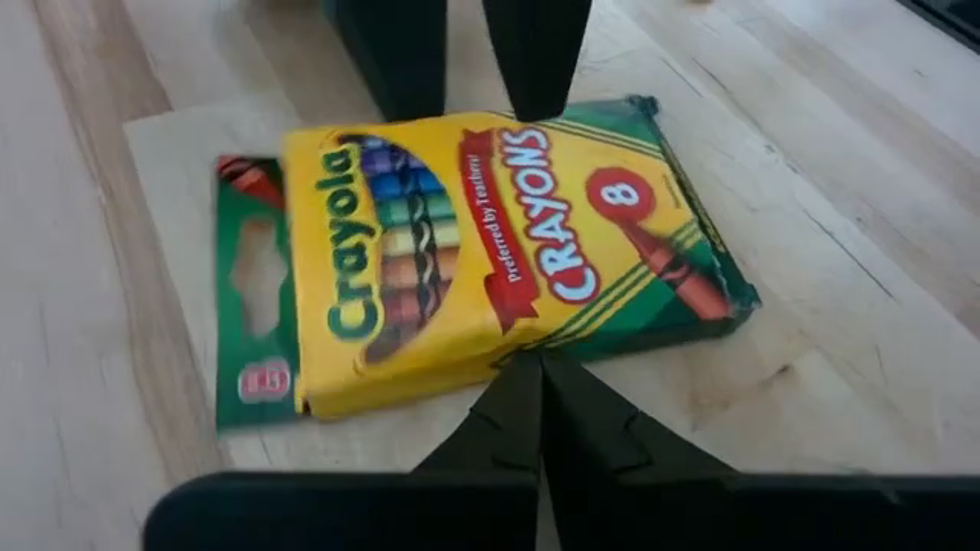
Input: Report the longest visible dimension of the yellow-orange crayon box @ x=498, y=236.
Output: 9.8 cm
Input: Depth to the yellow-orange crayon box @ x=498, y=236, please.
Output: 10.7 cm
